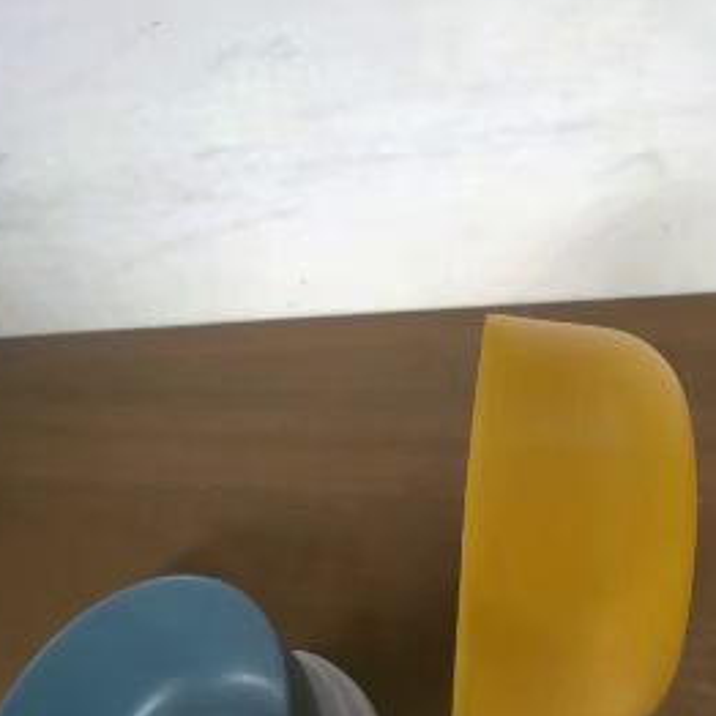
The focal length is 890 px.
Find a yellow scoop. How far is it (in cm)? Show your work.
Position in the image: (577, 553)
Edge pixels: (462, 547), (691, 562)
Apparent size = sqrt((691 - 462)^2 + (562 - 547)^2) = 229 px
Actual size: about 2.7 cm
Distance from the camera = focal length * actual size / apparent size = 890 * 2.7 / 229 = 10.5 cm
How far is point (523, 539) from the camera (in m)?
0.096
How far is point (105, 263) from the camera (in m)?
0.668
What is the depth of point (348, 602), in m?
0.494
